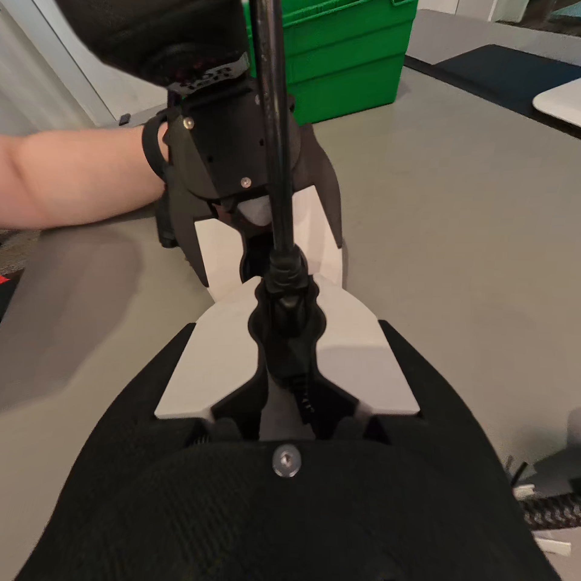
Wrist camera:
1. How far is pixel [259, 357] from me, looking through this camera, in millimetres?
The range from the camera to pixel [259, 357] is 79mm.
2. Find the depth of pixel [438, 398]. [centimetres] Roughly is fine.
The camera is separated from pixel [438, 398] by 7cm.
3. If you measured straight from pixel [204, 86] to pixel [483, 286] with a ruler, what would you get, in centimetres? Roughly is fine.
The segment joining pixel [204, 86] and pixel [483, 286] has a length of 21cm.
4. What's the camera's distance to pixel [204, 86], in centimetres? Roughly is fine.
The range from the camera to pixel [204, 86] is 12cm.
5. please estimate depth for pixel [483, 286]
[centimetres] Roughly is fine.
In camera coordinates, pixel [483, 286] has a depth of 17cm.
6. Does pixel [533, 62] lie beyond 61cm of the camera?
No
